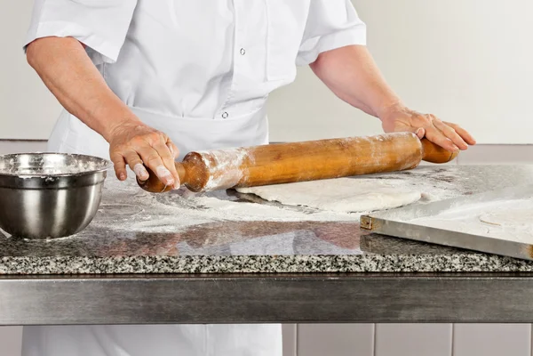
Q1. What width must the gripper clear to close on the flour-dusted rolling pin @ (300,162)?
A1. 0.07 meters

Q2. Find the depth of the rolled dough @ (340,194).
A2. 1.93 meters

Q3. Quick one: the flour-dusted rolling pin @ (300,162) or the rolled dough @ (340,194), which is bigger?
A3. the flour-dusted rolling pin

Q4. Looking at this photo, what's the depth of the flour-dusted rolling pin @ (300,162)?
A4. 2.00 meters

